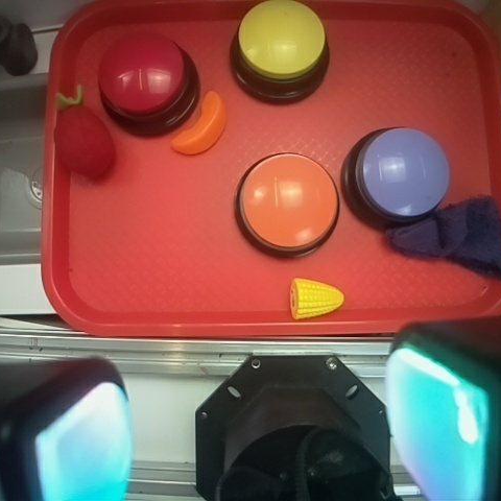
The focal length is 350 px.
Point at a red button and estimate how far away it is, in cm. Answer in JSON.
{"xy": [146, 76], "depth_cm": 26.3}
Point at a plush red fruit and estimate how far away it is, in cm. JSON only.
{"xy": [85, 141], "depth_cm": 25.8}
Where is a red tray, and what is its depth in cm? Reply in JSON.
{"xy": [153, 292], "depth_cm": 28.8}
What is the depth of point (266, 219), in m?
0.268
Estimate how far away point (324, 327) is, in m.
0.280
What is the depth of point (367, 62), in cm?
30.5
